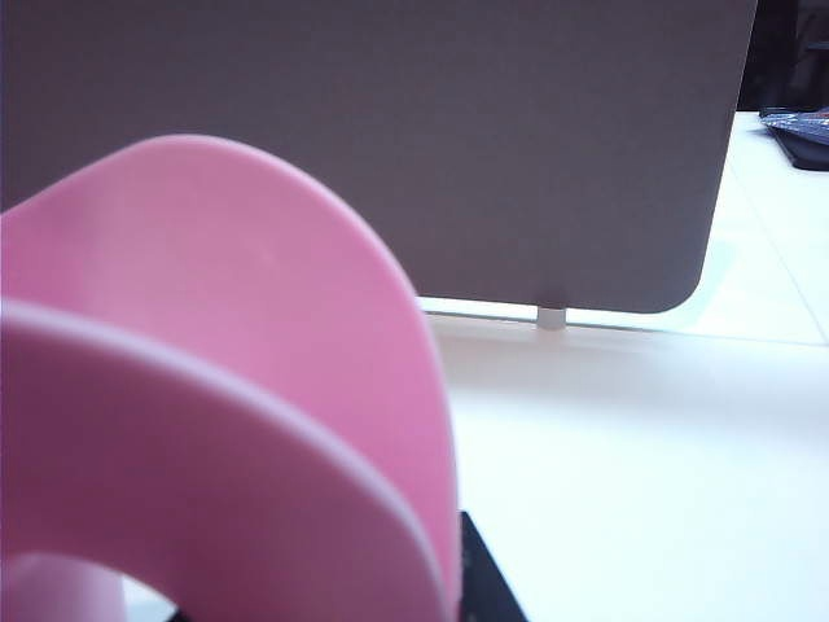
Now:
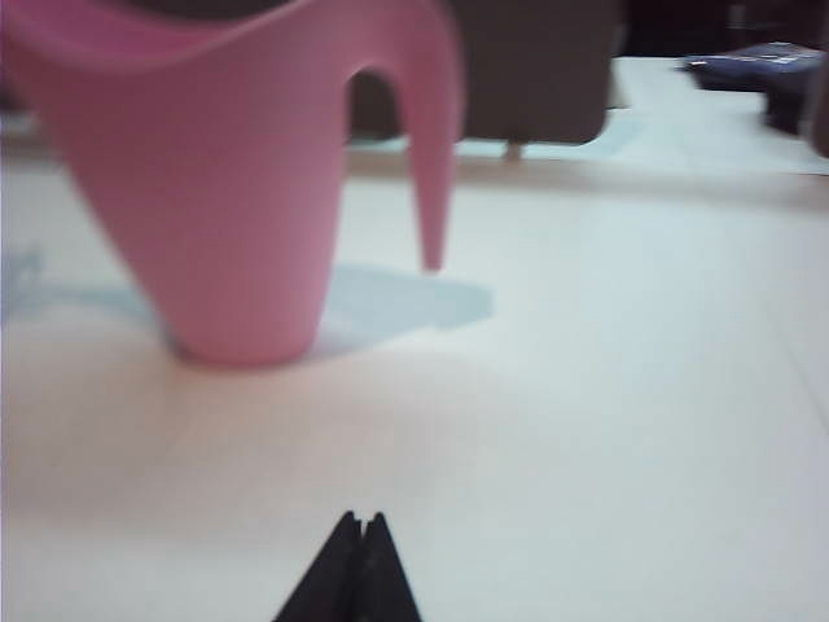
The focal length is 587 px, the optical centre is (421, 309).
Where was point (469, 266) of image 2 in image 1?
out of view
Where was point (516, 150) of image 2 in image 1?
[553, 320]
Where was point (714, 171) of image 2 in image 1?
out of view
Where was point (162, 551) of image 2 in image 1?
out of view
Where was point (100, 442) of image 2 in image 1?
out of view
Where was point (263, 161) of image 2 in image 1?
out of view
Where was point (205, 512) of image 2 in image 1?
out of view
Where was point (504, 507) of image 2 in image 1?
out of view
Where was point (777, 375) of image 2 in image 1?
out of view
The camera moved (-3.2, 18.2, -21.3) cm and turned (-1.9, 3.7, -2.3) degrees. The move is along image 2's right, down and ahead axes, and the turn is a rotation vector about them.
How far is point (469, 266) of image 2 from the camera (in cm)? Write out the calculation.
Match in image 1: out of view, so can't triangulate
Depth ~ 47.2 cm
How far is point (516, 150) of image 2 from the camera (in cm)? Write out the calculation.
Match in image 1: (553, 320)
Lens distortion: small
Without the rotation = (553, 320) rotated by (1.9, -3.7, 2.3) degrees = (514, 305)
Parallax in y = 305 - 150 = 155 px
Pixels from centre = 305 - 309 = -4 px
Depth = (focal length * move down - pixels from centre * move ahead) / parallax = (587 * 18.2 - (-4) * (-21.3)) / 155 = (10683.4 - 85.2) / 155 = 10598.2 / 155 = 68.4 cm
